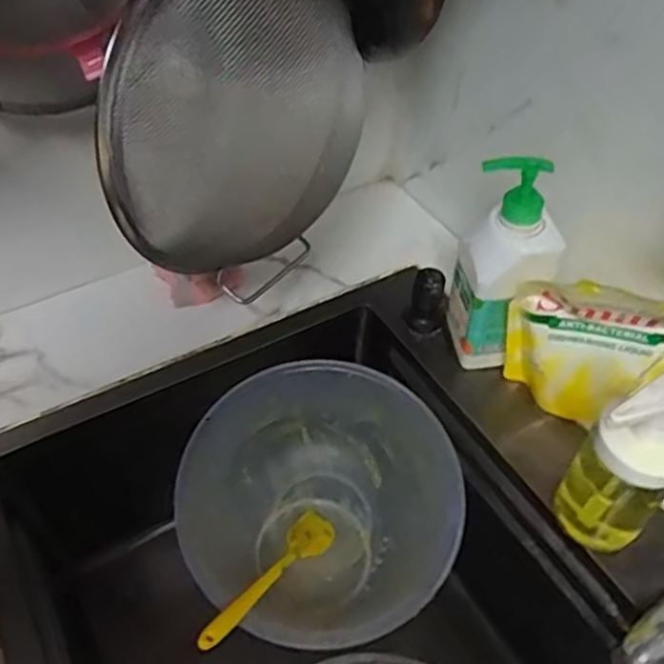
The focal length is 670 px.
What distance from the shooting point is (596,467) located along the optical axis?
0.495m

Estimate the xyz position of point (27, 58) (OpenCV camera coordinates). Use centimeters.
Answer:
(-19.2, -17.2, 40.7)

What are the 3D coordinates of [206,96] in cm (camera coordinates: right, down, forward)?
(-8.1, -15.1, 42.2)

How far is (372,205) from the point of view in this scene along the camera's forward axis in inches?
30.06

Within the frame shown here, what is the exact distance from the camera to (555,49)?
0.532 meters

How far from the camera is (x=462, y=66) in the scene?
642mm

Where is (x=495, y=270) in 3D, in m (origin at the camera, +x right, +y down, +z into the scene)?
(0.131, -0.050, 0.540)

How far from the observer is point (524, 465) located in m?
0.630

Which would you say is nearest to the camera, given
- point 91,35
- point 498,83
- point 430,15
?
point 91,35

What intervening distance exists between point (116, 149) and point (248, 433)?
13.45 inches

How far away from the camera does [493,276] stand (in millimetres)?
542

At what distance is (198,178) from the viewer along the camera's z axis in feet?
1.468

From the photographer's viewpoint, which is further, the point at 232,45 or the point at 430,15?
the point at 430,15

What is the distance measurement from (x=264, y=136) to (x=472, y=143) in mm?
290

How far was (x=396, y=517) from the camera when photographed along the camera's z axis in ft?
2.190

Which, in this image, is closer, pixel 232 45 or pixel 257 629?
pixel 232 45

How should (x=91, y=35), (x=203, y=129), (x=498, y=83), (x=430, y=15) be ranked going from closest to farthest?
(x=91, y=35) → (x=203, y=129) → (x=430, y=15) → (x=498, y=83)

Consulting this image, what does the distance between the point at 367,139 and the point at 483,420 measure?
0.339 metres

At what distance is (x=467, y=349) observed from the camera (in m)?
0.597

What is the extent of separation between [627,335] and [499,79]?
0.260 m

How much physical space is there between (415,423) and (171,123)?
371mm

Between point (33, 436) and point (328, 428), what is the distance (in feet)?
0.936

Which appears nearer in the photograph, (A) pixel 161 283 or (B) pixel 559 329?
(B) pixel 559 329
